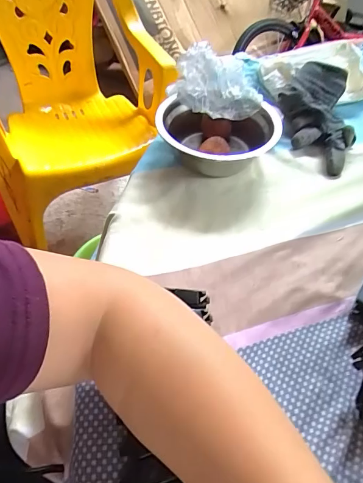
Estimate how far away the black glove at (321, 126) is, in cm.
45.9
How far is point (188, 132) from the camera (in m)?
0.392
